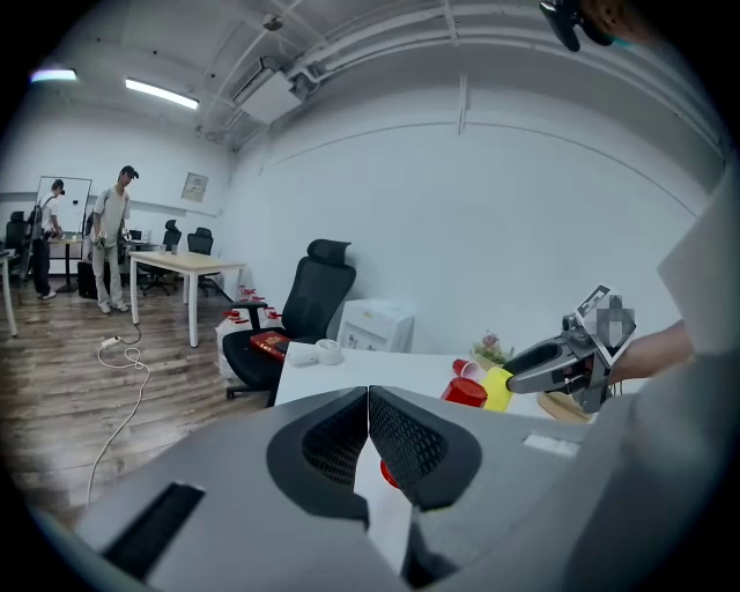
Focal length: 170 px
(1) How far off is the surface at [332, 197] from whoever took this picture in m? Leave out the unit.
Solution: 1.325
(2) If I'm looking through this camera, how far away is the surface at [419, 390] in m? Leave out the unit.
Solution: 0.409
(3) Please report the distance between the lens and the surface at [297, 389]. Measure in m. Leave out the unit.
Solution: 0.318
(4) Estimate, in the real 3D scene, the distance from the surface at [332, 197] to the surface at [303, 389]. Measure in m. Leave out the unit.
Solution: 1.442
(5) How far does the camera sit from the surface at [311, 349] in m? Leave out the unit.
Solution: 0.425
